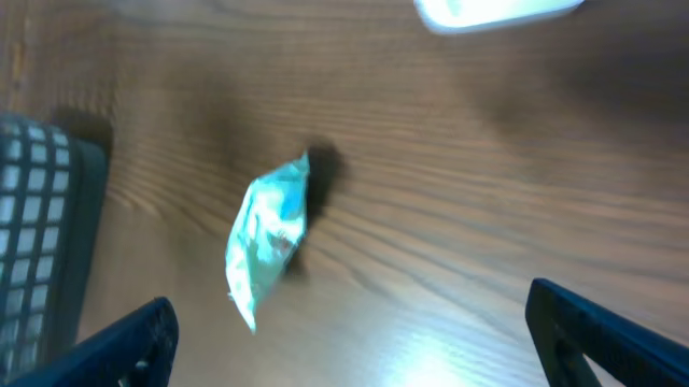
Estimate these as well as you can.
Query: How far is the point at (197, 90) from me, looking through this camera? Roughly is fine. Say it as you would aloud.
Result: Thirty-six centimetres.
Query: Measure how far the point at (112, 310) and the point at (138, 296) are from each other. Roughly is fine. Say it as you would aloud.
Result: Six centimetres.
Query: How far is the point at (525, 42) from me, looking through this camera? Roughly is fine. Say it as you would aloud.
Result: Twenty-one centimetres.
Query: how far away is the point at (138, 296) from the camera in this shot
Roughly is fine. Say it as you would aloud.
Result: Thirty-nine centimetres.
